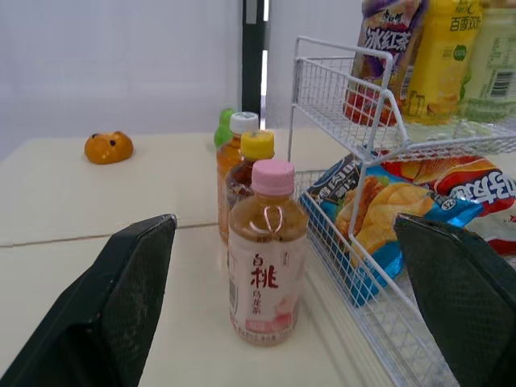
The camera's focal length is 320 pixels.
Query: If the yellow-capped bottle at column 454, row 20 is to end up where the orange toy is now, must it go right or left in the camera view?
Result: left
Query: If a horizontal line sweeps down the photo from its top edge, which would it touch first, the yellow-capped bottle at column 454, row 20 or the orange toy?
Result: the yellow-capped bottle
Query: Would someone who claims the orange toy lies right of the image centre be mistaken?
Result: yes
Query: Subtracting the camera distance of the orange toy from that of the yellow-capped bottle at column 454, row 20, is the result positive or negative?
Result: negative
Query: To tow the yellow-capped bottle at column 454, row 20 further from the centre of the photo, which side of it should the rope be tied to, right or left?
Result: right
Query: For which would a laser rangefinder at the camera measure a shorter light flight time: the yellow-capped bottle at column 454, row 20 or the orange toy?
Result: the yellow-capped bottle
